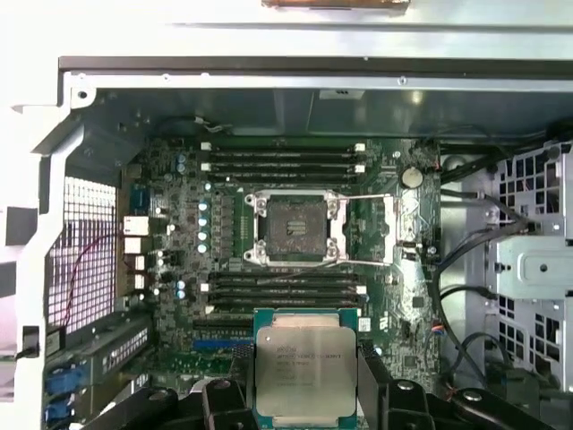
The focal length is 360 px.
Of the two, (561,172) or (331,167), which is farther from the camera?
(331,167)

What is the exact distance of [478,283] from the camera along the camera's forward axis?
364mm

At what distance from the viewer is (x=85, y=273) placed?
269mm

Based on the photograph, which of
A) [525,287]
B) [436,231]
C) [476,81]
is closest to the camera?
[476,81]

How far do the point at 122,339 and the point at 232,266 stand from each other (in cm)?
11.6

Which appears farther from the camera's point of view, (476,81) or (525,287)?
(525,287)

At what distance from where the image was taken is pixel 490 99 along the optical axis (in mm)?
224

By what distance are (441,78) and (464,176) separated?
0.612 feet

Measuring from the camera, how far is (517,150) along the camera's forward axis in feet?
1.10

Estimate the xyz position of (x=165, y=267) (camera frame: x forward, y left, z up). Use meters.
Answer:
(0.352, 0.118, -0.048)

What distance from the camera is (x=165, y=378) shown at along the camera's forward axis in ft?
1.03

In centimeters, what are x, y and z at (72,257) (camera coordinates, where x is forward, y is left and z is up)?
(25.2, 15.2, -2.8)

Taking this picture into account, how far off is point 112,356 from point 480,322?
347mm

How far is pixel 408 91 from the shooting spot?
0.21m

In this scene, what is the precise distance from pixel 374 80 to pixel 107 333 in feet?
0.89

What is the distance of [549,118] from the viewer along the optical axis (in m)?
0.28

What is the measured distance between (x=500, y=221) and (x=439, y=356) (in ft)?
0.49

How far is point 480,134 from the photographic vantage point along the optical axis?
335 mm

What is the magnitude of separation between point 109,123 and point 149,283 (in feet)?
0.54

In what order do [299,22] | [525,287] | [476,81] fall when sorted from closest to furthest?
[476,81], [525,287], [299,22]

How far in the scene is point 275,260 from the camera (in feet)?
1.16

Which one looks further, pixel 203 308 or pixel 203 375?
pixel 203 308

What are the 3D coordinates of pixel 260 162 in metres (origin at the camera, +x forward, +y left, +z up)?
(0.353, 0.023, 0.056)
